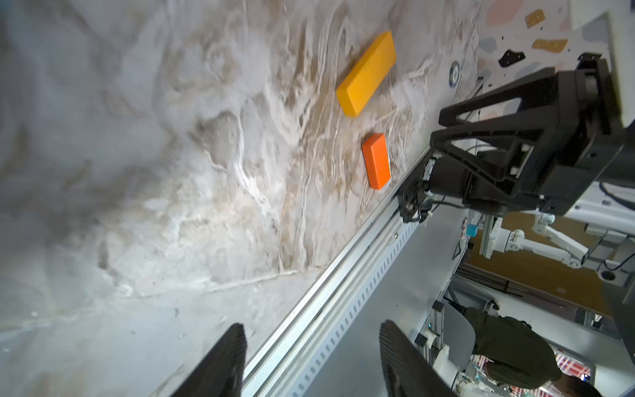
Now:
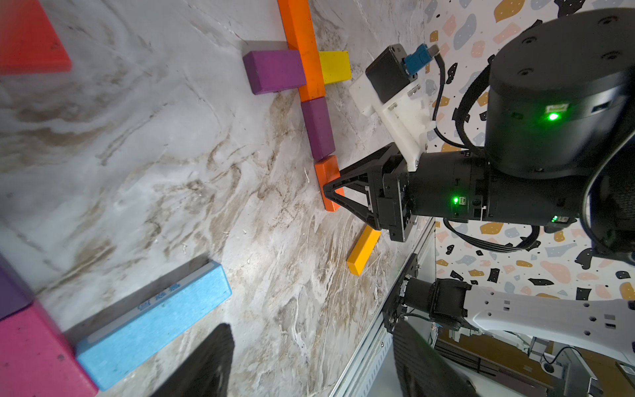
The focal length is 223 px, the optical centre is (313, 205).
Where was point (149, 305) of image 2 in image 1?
out of view
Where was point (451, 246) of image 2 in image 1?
hidden
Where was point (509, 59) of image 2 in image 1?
moved
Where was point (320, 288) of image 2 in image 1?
[287, 118]
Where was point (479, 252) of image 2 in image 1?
hidden
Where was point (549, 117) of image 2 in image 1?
moved
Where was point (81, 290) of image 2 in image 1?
out of view
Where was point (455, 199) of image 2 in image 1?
moved
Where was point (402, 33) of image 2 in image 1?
out of view
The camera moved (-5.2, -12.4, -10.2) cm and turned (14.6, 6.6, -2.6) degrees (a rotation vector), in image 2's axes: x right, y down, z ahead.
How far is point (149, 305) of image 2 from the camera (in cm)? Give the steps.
Match in image 1: out of view, so can't triangulate
Depth by eye ≈ 14.5 cm
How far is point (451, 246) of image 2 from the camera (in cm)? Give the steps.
Match in image 1: hidden, so can't triangulate
Depth by eye ≈ 74.4 cm
